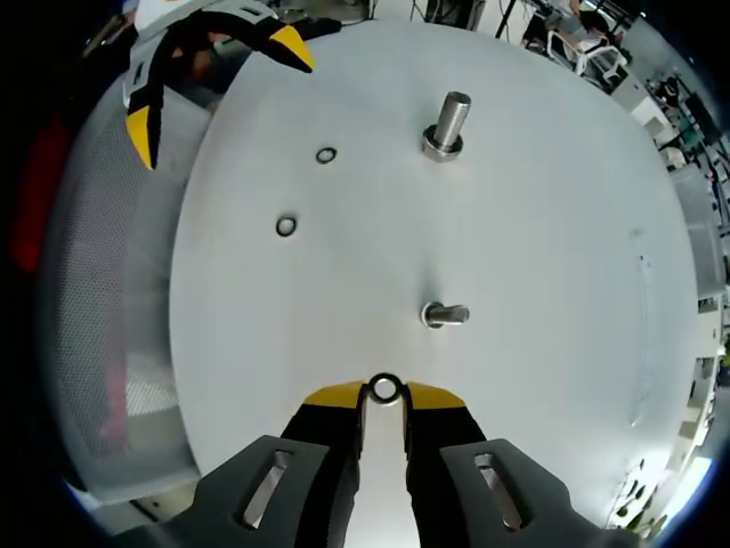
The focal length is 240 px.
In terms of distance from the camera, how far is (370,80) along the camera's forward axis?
0.214m

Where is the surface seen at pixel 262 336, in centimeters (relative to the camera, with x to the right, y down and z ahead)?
(-8.3, 4.4, 16.7)

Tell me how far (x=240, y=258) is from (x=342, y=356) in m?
0.114

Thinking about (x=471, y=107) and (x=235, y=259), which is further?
(x=471, y=107)

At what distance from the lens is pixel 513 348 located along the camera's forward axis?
166 mm

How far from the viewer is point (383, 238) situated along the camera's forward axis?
0.180 m

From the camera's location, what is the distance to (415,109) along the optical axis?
0.204m

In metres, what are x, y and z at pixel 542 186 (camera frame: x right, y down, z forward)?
(0.174, -0.093, 0.191)

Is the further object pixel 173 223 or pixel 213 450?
pixel 173 223

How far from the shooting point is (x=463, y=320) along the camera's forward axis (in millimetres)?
113

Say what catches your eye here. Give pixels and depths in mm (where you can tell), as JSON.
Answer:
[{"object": "small bolt", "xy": [444, 314], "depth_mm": 135}, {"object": "small washer", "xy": [387, 377]}]

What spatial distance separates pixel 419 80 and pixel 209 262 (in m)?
0.300

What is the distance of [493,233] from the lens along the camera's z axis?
181 millimetres

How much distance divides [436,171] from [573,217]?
0.161 metres

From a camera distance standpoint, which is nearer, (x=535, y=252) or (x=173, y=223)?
(x=535, y=252)

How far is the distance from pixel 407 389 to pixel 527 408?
14.6 centimetres

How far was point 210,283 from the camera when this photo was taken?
0.174 m

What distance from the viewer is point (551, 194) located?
0.190 m
